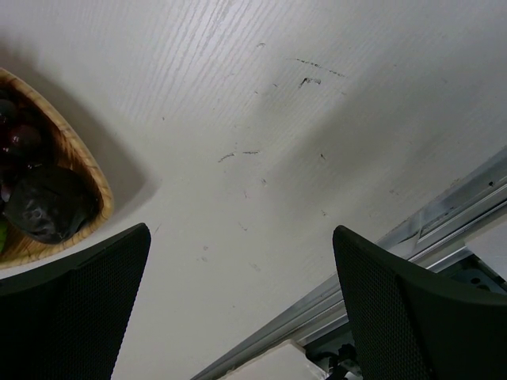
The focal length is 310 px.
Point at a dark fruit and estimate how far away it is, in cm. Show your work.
Pixel: (48, 212)
Edges: (24, 234), (78, 175)
Size in pixels = √((78 - 24)² + (234 - 175)²) = 80 px
True size ≈ 5.9 cm
Depth = focal length · true size / size in pixels = 310 · 5.9 / 80 = 22.9 cm
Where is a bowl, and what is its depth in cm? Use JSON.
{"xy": [54, 190], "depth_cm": 23.1}
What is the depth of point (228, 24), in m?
0.20
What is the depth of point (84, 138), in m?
0.27
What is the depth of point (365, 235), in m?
0.25
